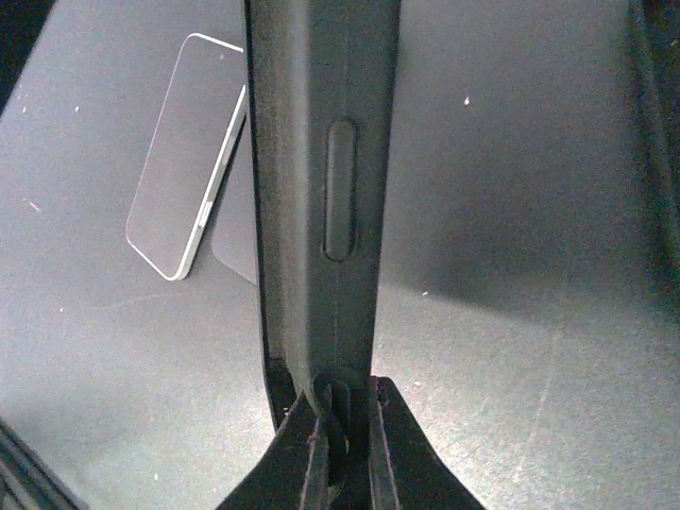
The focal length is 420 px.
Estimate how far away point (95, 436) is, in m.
0.321
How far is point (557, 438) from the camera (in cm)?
15.1
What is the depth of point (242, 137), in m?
0.235
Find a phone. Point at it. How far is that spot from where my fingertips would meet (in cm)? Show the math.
Where the fingertips would meet: at (347, 401), depth ≈ 9.6 cm
Phone: at (202, 116), depth ≈ 25.1 cm
Ahead = object depth − fingertip depth = 25.1 − 9.6 = 15.5 cm
Right of the fingertips ≈ -8.4 cm
Down from the fingertips ≈ -11.8 cm
Total distance = √(ahead² + right² + down²) = √(15.5² + (-8.4)² + (-11.8)²) = 21.2 cm
